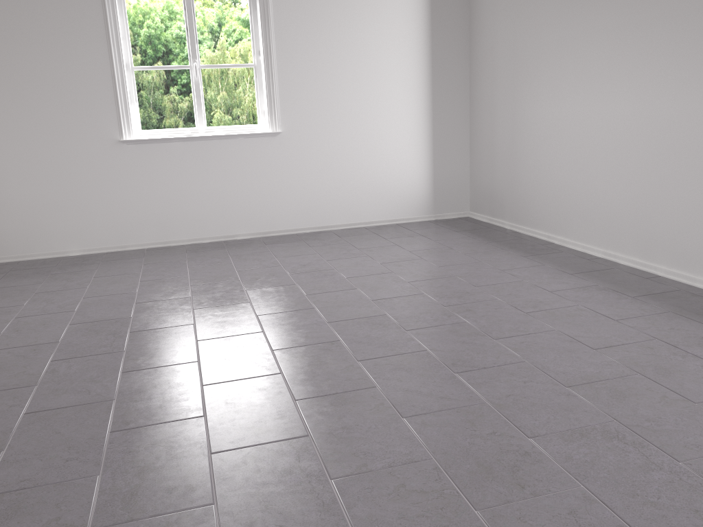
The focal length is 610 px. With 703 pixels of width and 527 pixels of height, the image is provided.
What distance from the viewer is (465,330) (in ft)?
8.90

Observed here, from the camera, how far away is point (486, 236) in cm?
471

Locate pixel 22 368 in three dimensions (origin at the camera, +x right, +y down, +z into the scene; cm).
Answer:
(-136, 44, 252)

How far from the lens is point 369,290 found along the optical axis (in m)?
3.40

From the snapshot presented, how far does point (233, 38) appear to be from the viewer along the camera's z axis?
4.93 m

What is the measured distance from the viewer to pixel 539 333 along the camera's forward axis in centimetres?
263

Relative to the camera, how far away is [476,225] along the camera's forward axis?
204 inches

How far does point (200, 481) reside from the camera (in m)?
1.67

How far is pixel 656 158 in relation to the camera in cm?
337

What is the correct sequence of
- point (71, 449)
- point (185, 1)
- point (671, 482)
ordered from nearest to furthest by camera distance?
point (671, 482), point (71, 449), point (185, 1)

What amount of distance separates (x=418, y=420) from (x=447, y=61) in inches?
160

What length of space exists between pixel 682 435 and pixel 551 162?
285 cm

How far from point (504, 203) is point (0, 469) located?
411 centimetres

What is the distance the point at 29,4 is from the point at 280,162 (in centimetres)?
209

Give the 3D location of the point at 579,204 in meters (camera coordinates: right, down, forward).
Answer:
(1.52, -0.39, 4.07)

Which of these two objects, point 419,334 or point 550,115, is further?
point 550,115

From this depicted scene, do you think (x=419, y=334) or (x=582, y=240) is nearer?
(x=419, y=334)

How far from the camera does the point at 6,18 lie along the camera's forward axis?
4.29 metres

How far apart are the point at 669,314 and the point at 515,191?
220 cm

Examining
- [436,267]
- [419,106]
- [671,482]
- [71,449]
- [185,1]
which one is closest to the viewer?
[671,482]

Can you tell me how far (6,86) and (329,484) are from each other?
4.12 m

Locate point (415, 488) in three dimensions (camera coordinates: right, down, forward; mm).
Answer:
(165, 587, 1586)

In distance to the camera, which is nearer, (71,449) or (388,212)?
(71,449)
